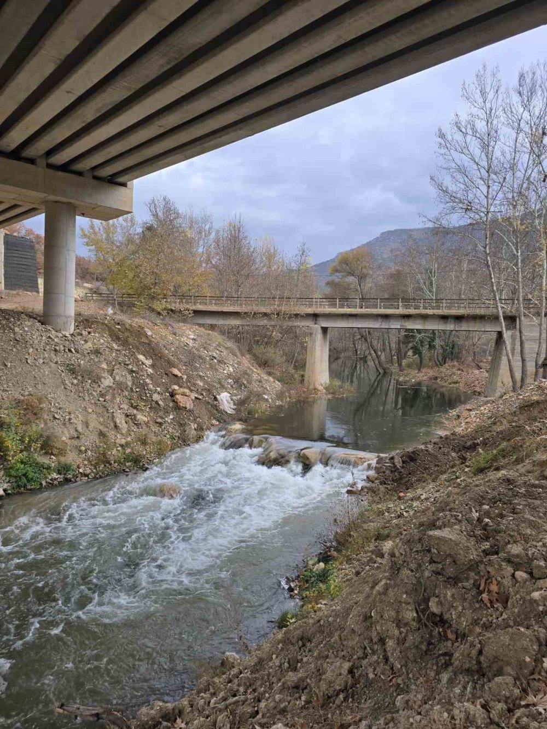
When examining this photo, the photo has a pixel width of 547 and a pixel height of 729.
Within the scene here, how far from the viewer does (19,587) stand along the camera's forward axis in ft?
20.6

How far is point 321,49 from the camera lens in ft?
22.4

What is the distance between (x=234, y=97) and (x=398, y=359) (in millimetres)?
40616

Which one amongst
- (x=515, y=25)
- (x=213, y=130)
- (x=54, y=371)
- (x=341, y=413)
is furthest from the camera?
(x=341, y=413)

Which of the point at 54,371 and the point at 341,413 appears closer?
the point at 54,371

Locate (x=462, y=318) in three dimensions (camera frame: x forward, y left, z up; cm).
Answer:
(2509, -1113, 274)

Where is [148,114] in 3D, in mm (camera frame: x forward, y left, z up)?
(9555, 2802, 5616)

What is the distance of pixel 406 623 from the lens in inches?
133

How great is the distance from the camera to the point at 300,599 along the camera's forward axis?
6.04 meters

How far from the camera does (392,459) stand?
11133 millimetres

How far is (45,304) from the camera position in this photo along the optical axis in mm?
14539

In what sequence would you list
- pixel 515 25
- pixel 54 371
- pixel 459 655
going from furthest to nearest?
1. pixel 54 371
2. pixel 515 25
3. pixel 459 655

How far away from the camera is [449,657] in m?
3.00

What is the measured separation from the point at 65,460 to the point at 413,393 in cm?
2413

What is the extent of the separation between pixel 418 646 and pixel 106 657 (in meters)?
3.82

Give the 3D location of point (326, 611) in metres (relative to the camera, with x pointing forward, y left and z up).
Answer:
(4.31, -0.53, -2.50)

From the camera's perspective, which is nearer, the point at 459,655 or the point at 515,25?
the point at 459,655

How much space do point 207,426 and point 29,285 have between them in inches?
882

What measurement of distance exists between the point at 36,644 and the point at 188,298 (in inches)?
1019

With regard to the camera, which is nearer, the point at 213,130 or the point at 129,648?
the point at 129,648

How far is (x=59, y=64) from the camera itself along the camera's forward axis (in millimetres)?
7988

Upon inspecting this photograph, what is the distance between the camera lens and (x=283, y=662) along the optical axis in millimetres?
3840

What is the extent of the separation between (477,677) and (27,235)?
66.7 meters
